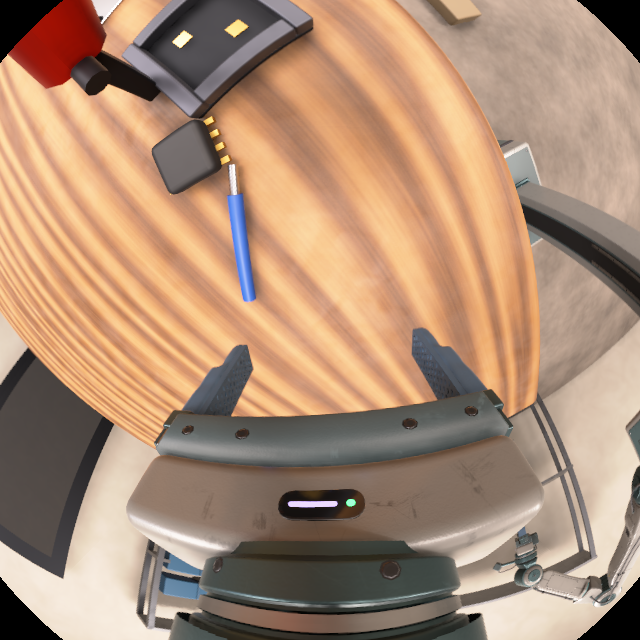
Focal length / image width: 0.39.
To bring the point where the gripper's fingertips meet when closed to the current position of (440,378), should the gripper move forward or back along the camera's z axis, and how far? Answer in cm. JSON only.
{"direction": "back", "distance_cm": 5.3}

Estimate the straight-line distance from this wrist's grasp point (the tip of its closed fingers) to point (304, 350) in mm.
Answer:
180

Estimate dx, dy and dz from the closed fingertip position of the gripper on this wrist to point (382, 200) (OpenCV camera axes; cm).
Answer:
(5.4, -13.6, 5.3)

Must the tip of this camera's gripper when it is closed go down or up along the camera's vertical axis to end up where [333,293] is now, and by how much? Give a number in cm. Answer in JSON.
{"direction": "up", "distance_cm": 5.1}

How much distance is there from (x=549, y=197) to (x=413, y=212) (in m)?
0.76

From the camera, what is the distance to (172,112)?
15.3 cm

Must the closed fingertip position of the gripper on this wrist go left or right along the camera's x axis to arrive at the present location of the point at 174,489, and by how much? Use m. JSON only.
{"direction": "left", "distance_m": 0.045}

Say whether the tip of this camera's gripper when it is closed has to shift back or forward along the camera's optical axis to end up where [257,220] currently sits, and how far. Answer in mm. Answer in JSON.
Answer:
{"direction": "forward", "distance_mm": 69}

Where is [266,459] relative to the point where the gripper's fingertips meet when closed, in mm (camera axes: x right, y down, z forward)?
(-21, 17, -104)

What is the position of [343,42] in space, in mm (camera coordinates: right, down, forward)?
(21, -246, 118)

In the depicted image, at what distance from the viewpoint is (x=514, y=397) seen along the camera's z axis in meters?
0.43

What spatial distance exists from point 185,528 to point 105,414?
3.072 ft

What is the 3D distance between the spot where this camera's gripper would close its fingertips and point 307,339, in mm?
166

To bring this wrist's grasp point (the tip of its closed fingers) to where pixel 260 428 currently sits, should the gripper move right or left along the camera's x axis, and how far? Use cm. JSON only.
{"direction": "left", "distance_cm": 2.5}

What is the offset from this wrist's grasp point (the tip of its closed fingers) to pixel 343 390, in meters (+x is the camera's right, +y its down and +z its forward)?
(0.032, 0.095, 0.230)

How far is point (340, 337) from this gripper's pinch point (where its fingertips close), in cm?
16.1

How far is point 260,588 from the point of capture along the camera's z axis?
22 mm

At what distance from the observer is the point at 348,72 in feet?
0.46

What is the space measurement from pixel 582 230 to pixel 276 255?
0.79 m

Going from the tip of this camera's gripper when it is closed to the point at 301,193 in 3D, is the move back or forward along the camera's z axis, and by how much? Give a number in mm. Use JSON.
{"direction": "forward", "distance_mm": 52}
